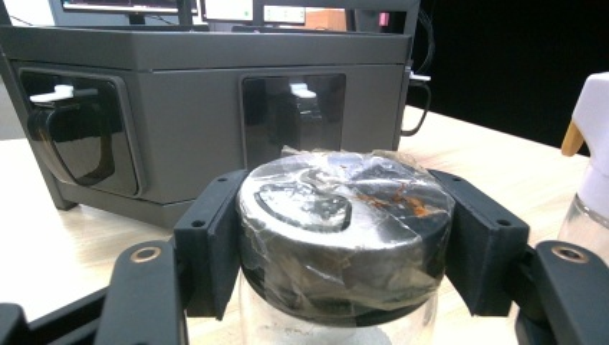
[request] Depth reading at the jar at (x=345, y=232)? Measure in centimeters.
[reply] 6.7 cm
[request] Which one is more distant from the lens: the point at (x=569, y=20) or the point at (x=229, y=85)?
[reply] the point at (x=569, y=20)
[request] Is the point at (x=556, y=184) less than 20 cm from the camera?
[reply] no
